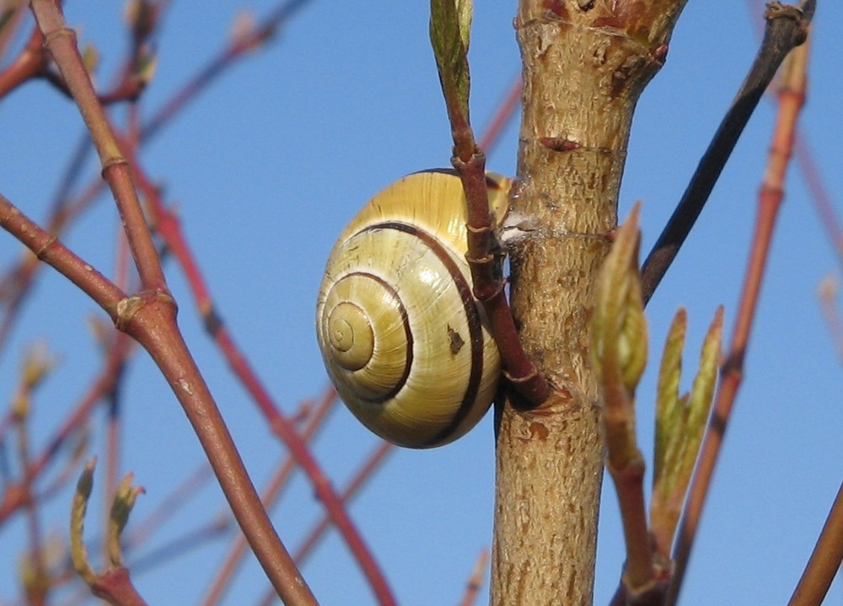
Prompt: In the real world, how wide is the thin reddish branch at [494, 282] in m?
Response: 0.002 m

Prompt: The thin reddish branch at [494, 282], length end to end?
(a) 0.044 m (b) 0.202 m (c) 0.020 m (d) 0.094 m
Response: c

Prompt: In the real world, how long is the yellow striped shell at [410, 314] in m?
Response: 0.023 m

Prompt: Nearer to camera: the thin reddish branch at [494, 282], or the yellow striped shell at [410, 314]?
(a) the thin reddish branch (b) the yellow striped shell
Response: a

